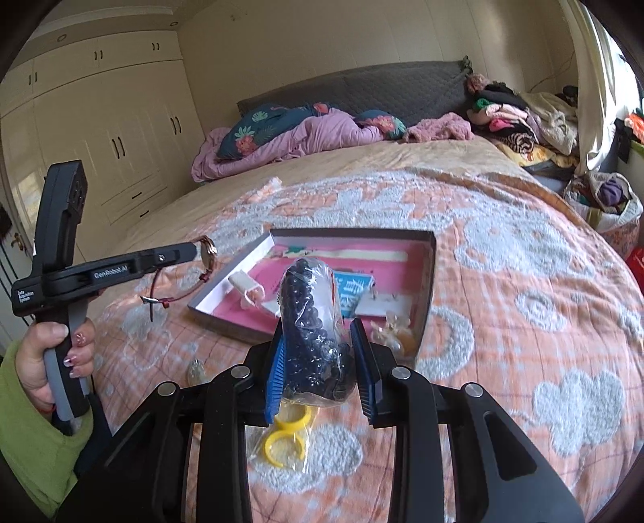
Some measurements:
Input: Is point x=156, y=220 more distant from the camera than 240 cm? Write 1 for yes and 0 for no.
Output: 0
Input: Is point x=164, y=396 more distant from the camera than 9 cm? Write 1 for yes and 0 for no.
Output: 0
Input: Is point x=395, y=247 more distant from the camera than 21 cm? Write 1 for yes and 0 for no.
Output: 1
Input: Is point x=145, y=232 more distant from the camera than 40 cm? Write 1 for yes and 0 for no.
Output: 1
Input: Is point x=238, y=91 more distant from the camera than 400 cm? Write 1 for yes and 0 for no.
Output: 0
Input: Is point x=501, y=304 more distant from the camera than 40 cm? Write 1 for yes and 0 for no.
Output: 0
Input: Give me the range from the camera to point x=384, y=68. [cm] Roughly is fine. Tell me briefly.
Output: Measured from the camera, point x=384, y=68 is 149 cm away.
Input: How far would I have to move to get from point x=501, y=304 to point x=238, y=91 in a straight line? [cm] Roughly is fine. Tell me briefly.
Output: The distance separating point x=501, y=304 and point x=238, y=91 is roughly 282 cm.
